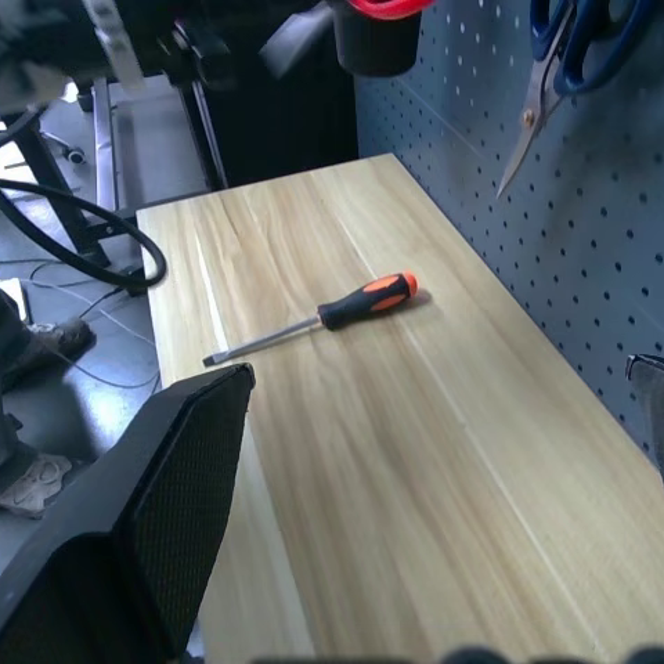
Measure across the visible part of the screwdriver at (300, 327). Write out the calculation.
True span ≈ 18.1 cm
Endpoints: (207, 366), (416, 280)
Apparent span = √((416 − 207)² + (366 − 280)²) = 226 px
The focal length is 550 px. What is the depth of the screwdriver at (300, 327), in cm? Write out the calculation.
Distance from the camera = focal length × true span / apparent span = 550 × 18.1 / 226 = 44.0 cm
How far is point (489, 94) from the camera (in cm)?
41.3
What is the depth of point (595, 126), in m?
0.314
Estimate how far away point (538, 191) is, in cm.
38.7
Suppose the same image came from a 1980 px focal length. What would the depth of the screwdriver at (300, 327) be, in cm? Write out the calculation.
Distance from the camera = focal length × true span / apparent span = 1980 × 18.1 / 226 = 158.6 cm
